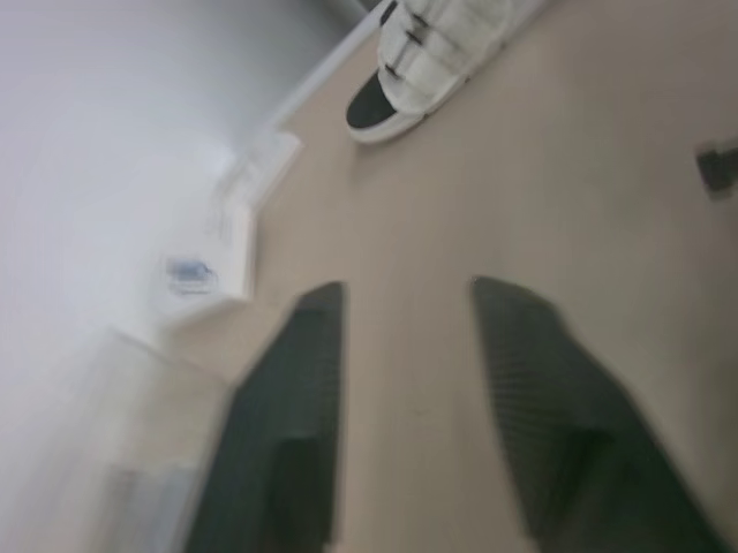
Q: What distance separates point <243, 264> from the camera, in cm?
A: 45.6 cm.
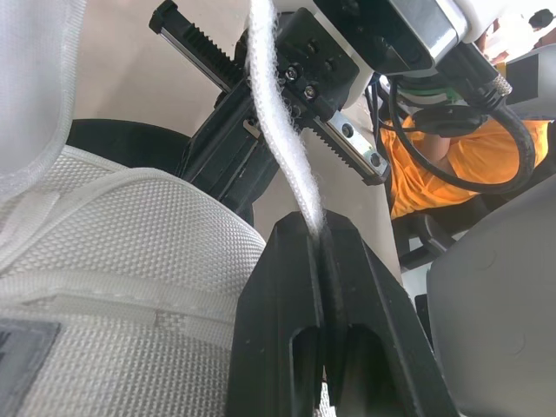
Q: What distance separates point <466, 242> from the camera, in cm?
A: 29.1 cm.
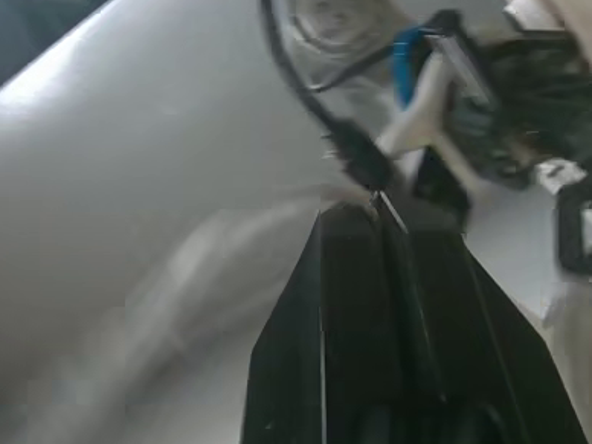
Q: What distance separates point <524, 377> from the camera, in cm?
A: 6.2 cm.
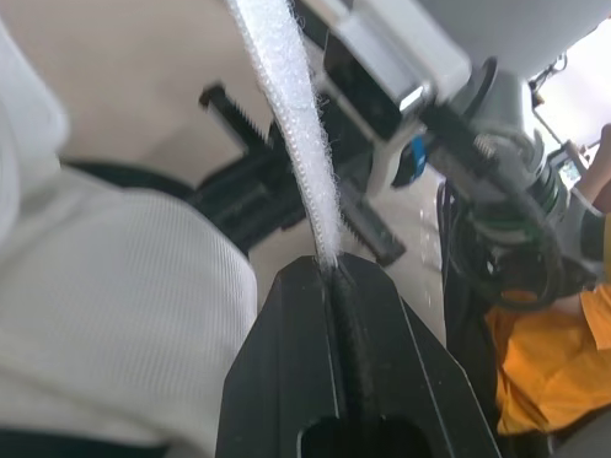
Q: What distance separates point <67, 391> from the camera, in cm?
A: 11.0 cm.
